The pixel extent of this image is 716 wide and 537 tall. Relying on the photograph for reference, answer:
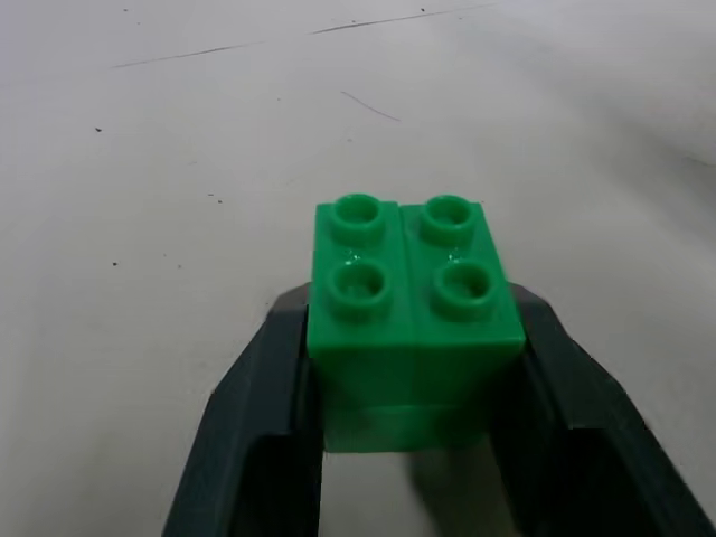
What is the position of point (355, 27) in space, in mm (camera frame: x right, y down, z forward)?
(-2, -137, 248)

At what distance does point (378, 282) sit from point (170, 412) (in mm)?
55

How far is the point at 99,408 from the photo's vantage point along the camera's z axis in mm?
93

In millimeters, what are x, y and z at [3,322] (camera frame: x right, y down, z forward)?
(-90, 14, 109)

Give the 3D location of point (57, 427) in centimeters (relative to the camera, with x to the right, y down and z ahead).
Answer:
(-6.3, 3.3, 9.0)

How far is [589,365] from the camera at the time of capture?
0.064 m

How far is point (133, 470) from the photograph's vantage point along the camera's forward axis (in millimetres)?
84

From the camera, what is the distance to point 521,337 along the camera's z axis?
0.213ft

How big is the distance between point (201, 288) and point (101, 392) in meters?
0.034

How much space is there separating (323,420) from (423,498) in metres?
0.022

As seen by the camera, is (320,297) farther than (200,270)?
No

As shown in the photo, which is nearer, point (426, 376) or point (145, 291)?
point (426, 376)

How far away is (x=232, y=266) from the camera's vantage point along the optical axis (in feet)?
0.404

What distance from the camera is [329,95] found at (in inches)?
7.62

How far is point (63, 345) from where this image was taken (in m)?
0.105

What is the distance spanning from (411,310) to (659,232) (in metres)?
0.112

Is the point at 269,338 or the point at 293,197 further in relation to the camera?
the point at 293,197

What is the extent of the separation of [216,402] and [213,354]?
4.2 cm

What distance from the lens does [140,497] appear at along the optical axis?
8.0 cm

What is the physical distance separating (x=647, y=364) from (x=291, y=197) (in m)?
0.108

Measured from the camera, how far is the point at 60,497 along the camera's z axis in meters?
0.081
